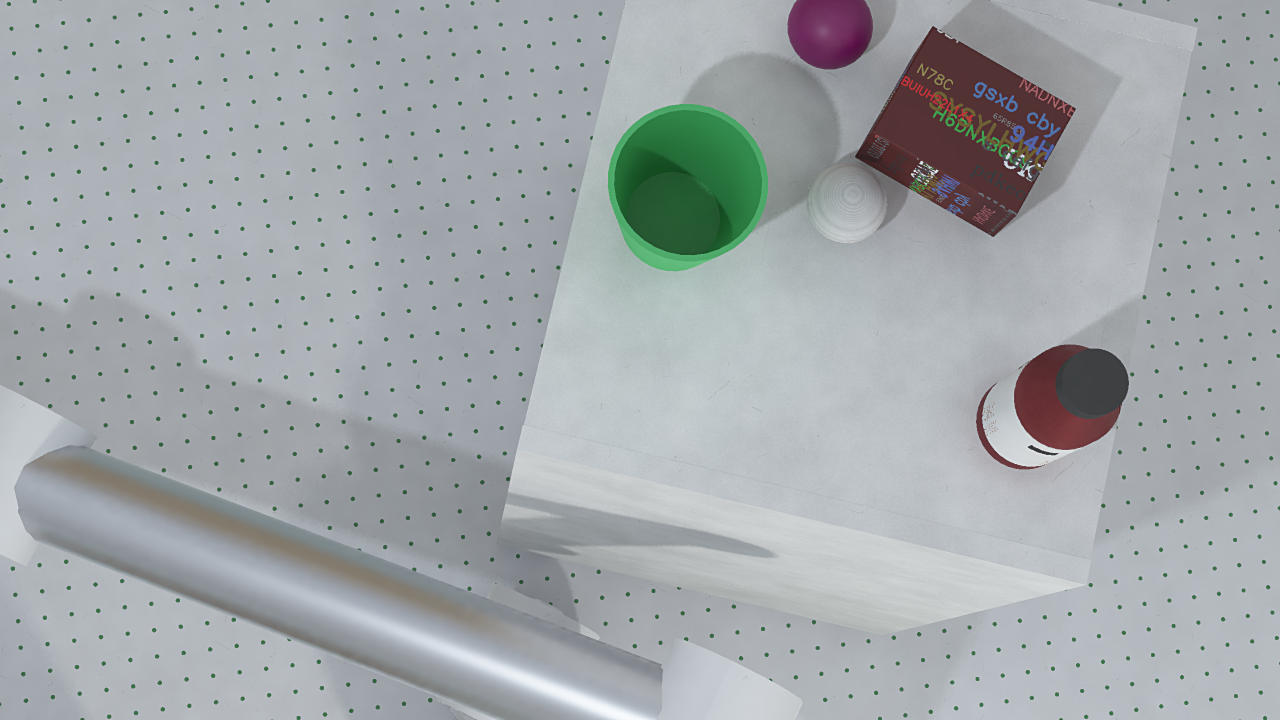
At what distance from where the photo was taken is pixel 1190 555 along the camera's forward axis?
1851 mm

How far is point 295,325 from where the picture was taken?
71.96 inches

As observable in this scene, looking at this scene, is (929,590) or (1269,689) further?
(1269,689)

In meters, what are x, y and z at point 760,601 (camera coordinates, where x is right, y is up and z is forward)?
(0.086, -0.172, 1.778)

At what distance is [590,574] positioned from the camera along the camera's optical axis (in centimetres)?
181.6

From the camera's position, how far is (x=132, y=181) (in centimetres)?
183.5

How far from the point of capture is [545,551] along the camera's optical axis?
5.838ft

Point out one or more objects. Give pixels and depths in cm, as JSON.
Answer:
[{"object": "cup", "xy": [686, 186], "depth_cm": 124.8}, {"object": "box", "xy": [965, 132], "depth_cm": 121.1}]

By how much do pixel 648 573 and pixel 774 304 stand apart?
21.65 inches

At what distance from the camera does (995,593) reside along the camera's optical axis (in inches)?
53.95

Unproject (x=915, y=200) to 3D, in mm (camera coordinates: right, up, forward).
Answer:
(139, 80, 1260)

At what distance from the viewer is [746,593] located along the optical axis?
68.48 inches

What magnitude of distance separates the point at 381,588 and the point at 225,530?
0.099 m

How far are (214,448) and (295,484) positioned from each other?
0.064 meters

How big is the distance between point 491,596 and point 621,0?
0.479m

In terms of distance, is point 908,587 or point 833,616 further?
point 833,616

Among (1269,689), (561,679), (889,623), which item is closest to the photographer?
(561,679)

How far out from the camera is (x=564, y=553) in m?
1.759
